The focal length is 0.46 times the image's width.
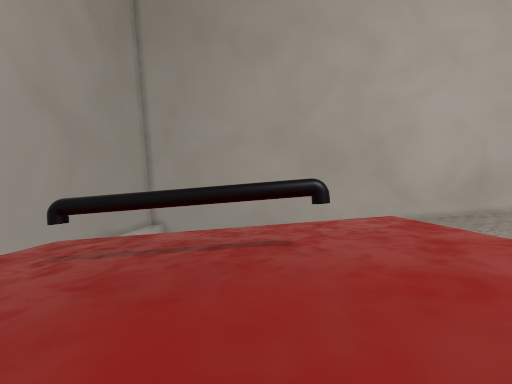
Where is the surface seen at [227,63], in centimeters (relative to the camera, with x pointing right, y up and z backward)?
(-16.6, 74.6, -141.8)

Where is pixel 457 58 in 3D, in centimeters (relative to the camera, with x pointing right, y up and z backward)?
(114.0, 75.5, -138.1)

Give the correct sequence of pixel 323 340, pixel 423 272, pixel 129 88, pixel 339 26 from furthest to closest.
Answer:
1. pixel 339 26
2. pixel 129 88
3. pixel 423 272
4. pixel 323 340

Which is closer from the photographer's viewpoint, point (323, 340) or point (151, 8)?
point (323, 340)

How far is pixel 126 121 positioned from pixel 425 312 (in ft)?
4.683

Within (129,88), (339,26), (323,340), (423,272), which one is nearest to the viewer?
(323,340)

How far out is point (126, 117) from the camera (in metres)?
1.256

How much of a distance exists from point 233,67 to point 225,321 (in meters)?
1.529

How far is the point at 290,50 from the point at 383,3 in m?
0.587

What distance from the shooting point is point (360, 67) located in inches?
54.99

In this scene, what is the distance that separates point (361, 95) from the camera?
4.587ft

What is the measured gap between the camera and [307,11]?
1403 mm

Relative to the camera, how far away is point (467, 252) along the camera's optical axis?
17.4 cm

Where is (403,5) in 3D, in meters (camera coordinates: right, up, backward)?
(0.838, 1.060, -1.387)

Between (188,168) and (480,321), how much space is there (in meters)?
1.433

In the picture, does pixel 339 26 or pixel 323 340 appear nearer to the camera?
pixel 323 340

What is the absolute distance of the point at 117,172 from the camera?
1140 mm

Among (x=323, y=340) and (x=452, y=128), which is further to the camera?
(x=452, y=128)

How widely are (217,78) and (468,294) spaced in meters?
1.521

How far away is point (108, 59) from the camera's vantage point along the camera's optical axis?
3.739ft

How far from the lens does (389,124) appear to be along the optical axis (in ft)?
4.577

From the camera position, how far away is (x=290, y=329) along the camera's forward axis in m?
0.097

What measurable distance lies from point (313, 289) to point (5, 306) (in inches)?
7.03
